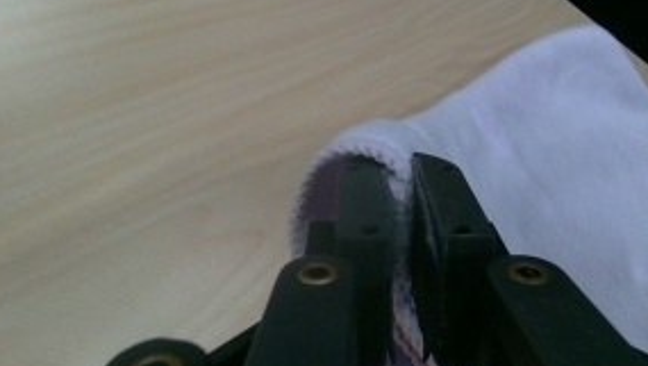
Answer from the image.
Input: I want to know how far the wooden table near 94,85 is from the white towel near 594,187. (Unit: inches) No need to be exact.
Output: 10 inches
Input: From the surface at 230,335, how far is the surface at 624,160 in inches? No need to be exact.
Output: 10 inches
Input: What's the length of the vector from the surface at 183,85 to the surface at 230,226 in inches? No need to be exact.
Output: 3 inches
Input: From the camera, how far is the white towel near 594,187 in inches? No need to be exact.
Output: 11 inches
